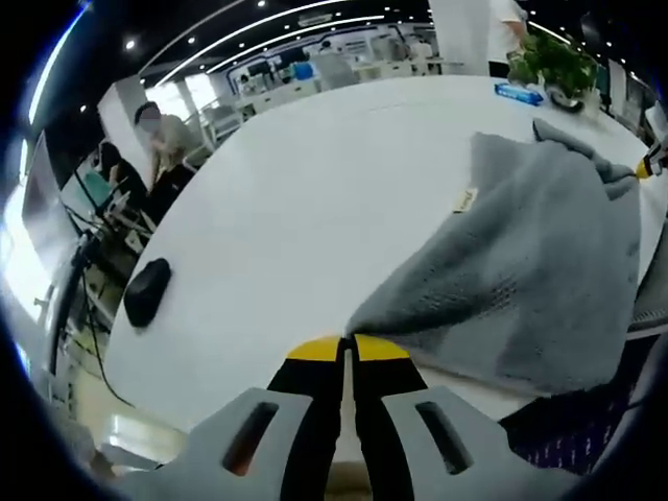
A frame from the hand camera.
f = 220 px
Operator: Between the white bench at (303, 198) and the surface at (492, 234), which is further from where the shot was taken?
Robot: The white bench at (303, 198).
